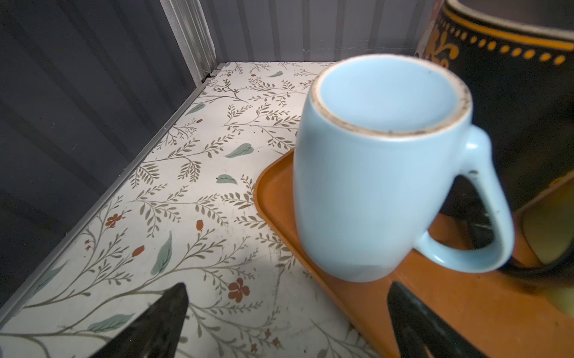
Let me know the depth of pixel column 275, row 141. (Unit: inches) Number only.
9.0
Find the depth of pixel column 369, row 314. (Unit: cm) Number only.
12.4
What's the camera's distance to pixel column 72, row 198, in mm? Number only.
238
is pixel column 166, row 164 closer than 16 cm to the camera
No.
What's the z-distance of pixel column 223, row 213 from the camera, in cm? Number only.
17.9
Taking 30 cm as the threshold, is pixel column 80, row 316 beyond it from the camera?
No.
